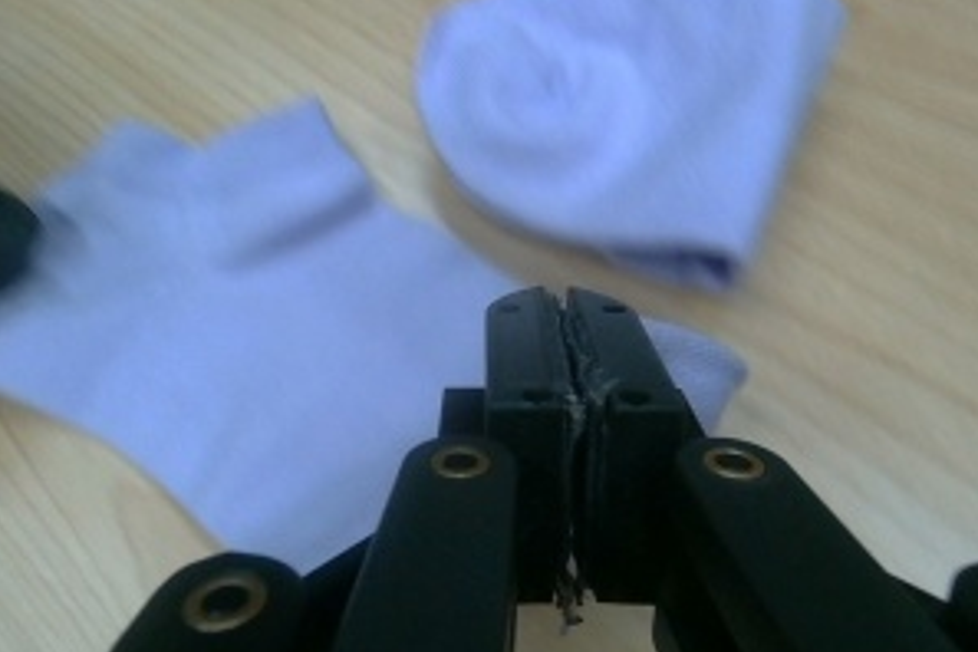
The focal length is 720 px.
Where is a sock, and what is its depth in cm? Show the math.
Location: (620, 74)
Edges: (446, 10), (795, 141)
Apparent span = √((795 − 446)² + (141 − 10)²) = 373 px
Actual span ≈ 9.2 cm
Distance = focal length × actual span / apparent span = 720 × 9.2 / 373 = 17.8 cm
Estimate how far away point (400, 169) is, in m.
0.18
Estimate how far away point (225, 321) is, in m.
0.16
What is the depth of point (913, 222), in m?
0.17
